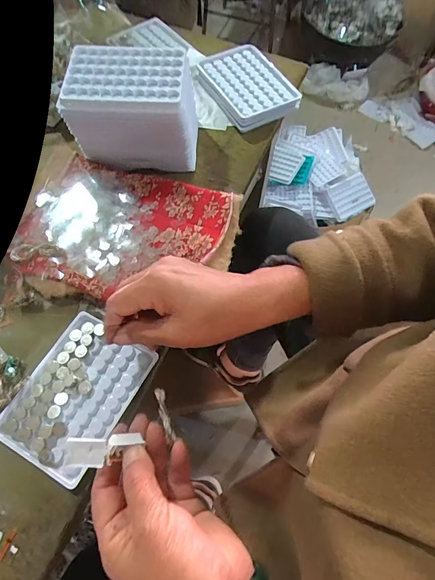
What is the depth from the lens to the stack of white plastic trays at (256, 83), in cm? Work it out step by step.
Edge pixels: (223, 51), (276, 120)
True span parallel to the image plane: about 11.9 cm
Apparent span = sqrt((276 - 223)^2 + (120 - 51)^2) = 87 px
Focal length: about 350 px
Depth = focal length * true span / apparent span = 350 * 11.9 / 87 = 47.9 cm
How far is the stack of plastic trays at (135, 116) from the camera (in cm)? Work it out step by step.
Edge pixels: (57, 109), (195, 109)
True span parallel to the image plane: about 15.8 cm
Apparent span = 195 - 57 = 138 px
Depth = focal length * true span / apparent span = 350 * 15.8 / 138 = 40.1 cm
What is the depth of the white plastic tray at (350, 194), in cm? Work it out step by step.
Edge pixels: (330, 207), (370, 187)
True span parallel to the image plane: about 11.5 cm
Apparent span = sqrt((370 - 330)^2 + (207 - 187)^2) = 45 px
Depth = focal length * true span / apparent span = 350 * 11.5 / 45 = 89.4 cm
